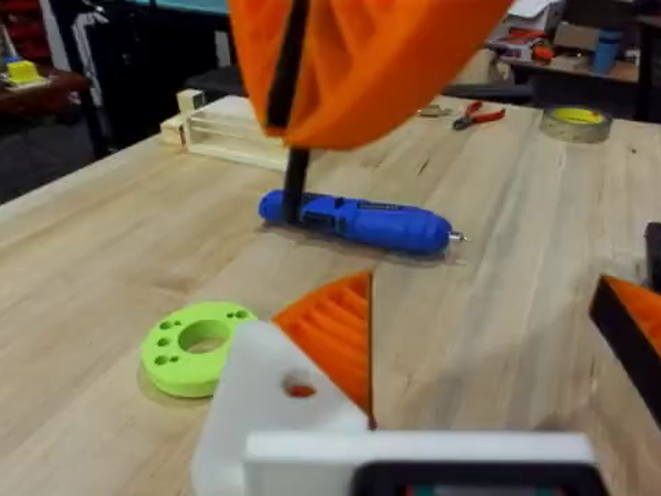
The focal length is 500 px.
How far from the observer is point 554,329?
1.334ft

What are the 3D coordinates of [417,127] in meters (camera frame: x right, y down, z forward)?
(0.145, -0.199, 0.821)

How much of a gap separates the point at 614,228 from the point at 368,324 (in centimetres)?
48.6

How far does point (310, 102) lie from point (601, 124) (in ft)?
2.605

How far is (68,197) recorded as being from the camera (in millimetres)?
631

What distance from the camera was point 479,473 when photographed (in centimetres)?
10.0

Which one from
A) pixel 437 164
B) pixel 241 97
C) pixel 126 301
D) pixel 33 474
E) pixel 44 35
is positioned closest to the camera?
pixel 33 474

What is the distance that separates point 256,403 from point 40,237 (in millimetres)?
513

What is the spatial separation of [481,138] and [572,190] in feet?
0.650

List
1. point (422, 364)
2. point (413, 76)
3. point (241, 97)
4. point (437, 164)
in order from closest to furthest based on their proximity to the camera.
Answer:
1. point (413, 76)
2. point (422, 364)
3. point (437, 164)
4. point (241, 97)

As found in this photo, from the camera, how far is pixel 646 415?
1.088 feet

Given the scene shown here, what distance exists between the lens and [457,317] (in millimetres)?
424

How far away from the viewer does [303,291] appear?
1.507 feet

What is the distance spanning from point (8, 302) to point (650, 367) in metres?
0.490

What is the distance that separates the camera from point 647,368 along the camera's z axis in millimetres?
160

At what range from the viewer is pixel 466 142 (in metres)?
0.759

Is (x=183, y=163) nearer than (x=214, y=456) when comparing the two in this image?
No

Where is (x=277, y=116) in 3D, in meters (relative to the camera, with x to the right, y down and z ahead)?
(-0.011, -0.028, 0.107)

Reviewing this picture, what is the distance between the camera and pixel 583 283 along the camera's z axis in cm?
45.9

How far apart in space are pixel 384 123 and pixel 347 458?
6.8 centimetres

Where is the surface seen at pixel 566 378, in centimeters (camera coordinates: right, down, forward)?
(17.7, 9.7, 36.3)

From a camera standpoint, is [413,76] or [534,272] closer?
[413,76]

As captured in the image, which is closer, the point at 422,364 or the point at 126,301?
the point at 422,364
